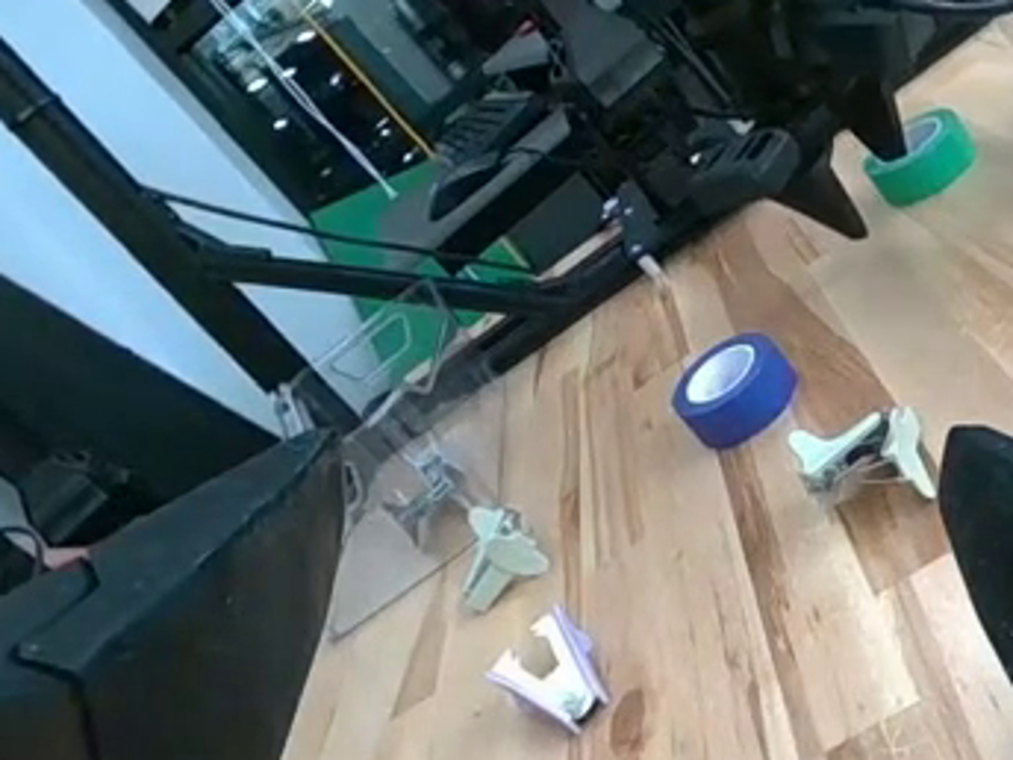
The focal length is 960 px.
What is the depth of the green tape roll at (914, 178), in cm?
53.7
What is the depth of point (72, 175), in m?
0.73
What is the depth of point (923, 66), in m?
0.72
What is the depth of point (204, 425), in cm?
327.0
